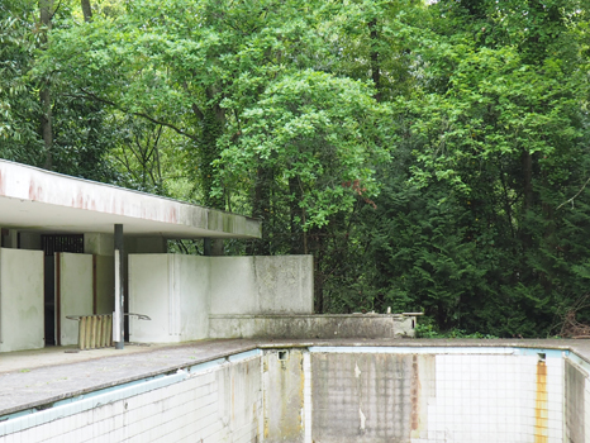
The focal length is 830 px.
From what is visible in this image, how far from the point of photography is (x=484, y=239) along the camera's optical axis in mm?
17598

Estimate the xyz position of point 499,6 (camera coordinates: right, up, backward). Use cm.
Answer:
(401, 423, -1730)

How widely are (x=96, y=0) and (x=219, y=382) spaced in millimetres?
18836

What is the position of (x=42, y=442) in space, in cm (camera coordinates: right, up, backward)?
(-177, -155, -562)

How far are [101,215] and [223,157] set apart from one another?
4.00 meters

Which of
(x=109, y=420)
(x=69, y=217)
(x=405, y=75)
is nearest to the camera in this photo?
(x=109, y=420)

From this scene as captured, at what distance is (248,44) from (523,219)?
6.72 m

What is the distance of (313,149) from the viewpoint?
1510 cm

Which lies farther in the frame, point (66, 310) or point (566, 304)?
point (566, 304)

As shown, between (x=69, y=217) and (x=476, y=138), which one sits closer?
(x=69, y=217)

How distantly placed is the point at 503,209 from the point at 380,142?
3.46 m

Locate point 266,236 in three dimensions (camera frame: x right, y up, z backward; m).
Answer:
(-0.61, -0.31, -17.61)

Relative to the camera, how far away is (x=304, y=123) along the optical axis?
13691mm

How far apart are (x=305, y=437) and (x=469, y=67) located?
26.1 feet

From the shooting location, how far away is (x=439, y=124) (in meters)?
16.2

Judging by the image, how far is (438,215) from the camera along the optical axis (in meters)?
17.1

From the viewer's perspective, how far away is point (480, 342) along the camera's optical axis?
42.0 feet

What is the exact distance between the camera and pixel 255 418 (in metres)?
11.2

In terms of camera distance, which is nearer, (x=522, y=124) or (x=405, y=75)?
(x=522, y=124)

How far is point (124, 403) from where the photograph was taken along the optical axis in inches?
280

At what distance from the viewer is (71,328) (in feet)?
44.7

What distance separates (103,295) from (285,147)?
4269 mm

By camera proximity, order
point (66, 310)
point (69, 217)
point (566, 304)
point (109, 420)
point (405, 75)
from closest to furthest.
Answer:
point (109, 420)
point (69, 217)
point (66, 310)
point (566, 304)
point (405, 75)
